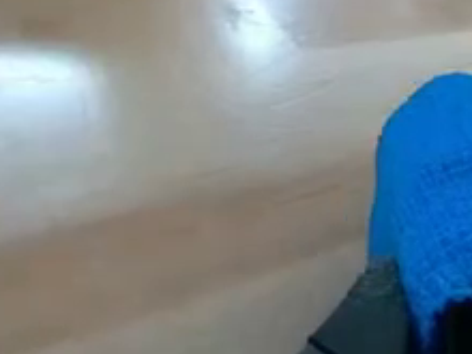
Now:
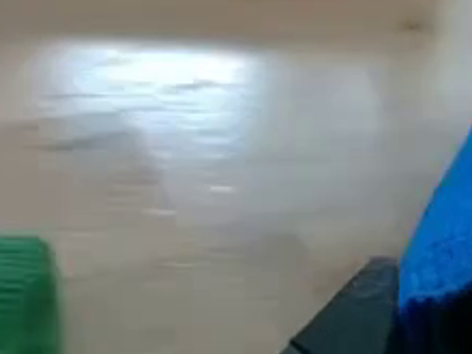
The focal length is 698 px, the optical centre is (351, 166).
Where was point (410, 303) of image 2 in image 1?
on the gripper
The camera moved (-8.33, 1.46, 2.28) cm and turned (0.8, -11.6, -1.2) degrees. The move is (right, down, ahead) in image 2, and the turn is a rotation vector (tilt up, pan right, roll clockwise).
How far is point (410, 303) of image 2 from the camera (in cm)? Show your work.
Match in image 1: it moves with the camera, so can't triangulate
Depth ~ 8.9 cm
